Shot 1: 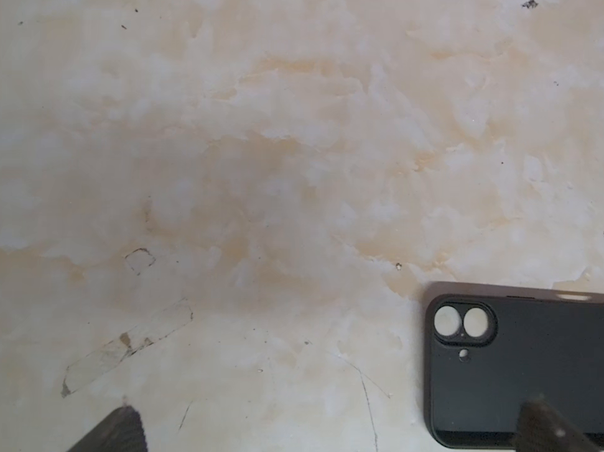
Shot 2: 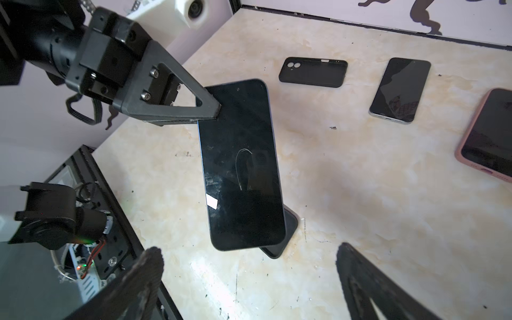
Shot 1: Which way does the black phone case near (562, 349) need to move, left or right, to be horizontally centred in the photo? left
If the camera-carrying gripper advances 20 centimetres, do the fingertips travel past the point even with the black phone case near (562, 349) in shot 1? Yep
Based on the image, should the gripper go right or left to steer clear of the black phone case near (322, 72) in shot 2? left
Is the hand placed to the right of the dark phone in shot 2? Nope
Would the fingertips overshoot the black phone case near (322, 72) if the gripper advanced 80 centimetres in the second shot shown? Yep
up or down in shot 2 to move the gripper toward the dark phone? up
